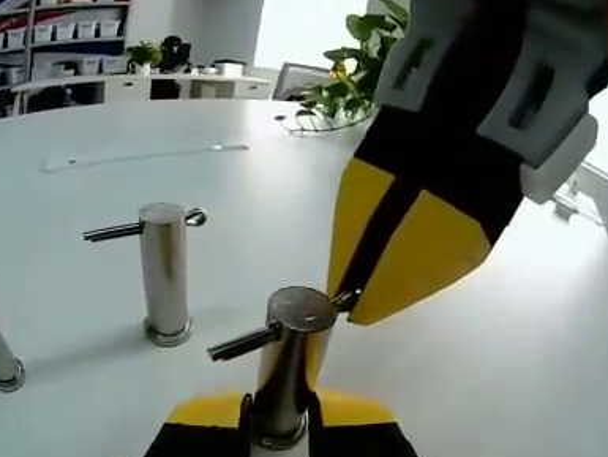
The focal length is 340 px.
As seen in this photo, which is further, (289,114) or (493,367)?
(289,114)

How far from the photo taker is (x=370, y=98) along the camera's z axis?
0.66 m

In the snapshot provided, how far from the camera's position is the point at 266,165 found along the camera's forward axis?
425 mm

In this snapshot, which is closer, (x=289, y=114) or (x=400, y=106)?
(x=400, y=106)

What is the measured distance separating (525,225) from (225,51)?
5.15m

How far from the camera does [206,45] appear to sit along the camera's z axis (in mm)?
4884

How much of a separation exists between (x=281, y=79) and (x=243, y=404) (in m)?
2.17

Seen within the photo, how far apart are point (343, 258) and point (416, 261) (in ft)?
0.08

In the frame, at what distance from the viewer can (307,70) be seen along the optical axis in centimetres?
206.0

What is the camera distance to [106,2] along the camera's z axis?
11.434 feet

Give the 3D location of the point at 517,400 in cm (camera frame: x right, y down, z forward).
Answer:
(12.4, 9.4, 14.3)

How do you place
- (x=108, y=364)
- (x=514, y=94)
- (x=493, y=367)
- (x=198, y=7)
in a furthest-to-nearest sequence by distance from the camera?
(x=198, y=7)
(x=493, y=367)
(x=108, y=364)
(x=514, y=94)

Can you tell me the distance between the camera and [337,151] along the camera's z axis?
1.876 feet

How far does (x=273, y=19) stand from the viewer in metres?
3.69

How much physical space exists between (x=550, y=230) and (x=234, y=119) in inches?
26.62

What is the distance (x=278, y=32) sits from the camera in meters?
3.66

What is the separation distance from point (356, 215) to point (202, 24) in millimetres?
6044

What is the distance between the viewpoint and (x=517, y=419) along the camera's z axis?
0.13m

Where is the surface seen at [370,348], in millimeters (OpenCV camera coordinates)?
(36, 63, 168)

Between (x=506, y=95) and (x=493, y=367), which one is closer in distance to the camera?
(x=506, y=95)

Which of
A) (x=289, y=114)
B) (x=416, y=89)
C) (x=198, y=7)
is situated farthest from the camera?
(x=198, y=7)

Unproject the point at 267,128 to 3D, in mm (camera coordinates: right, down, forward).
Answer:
(-71, -203, 660)

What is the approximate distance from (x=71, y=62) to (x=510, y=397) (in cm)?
543.9
